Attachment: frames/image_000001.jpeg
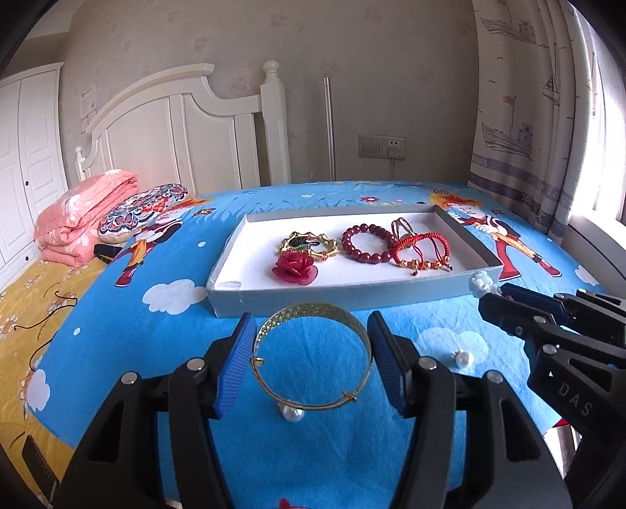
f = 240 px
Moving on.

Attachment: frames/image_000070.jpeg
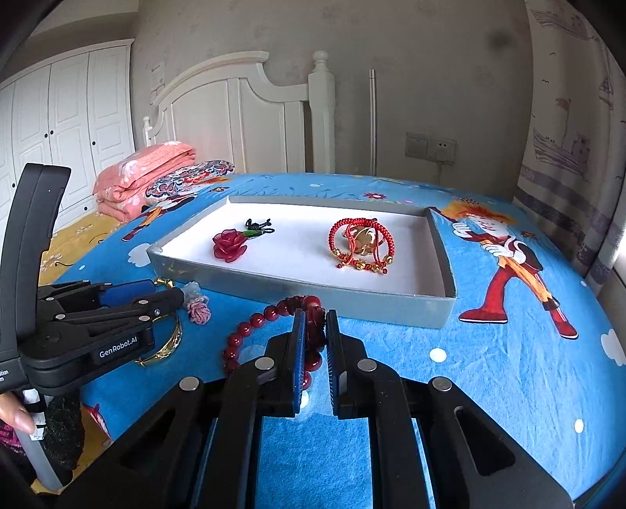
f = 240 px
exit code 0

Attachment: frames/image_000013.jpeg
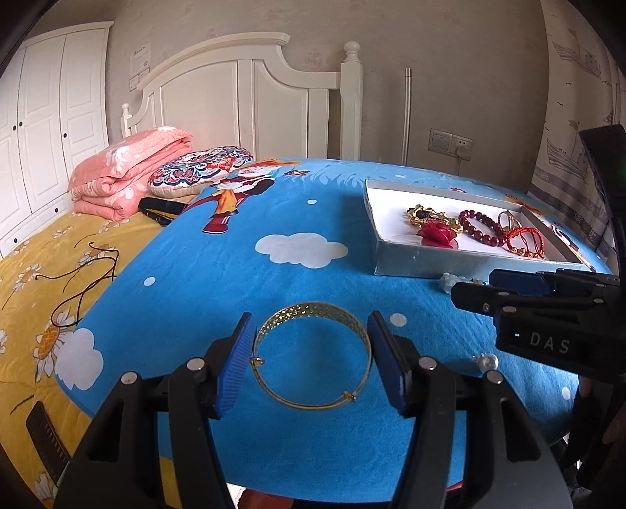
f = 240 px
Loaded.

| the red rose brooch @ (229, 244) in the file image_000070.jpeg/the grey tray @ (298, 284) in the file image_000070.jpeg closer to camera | the grey tray |
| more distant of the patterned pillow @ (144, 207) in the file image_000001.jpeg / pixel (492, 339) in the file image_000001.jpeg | the patterned pillow @ (144, 207) in the file image_000001.jpeg |
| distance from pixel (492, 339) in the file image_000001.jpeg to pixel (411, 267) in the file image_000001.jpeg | 4.7 in |
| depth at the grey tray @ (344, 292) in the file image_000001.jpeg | 7.5 in |
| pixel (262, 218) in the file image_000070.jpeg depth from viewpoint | 12.7 in |
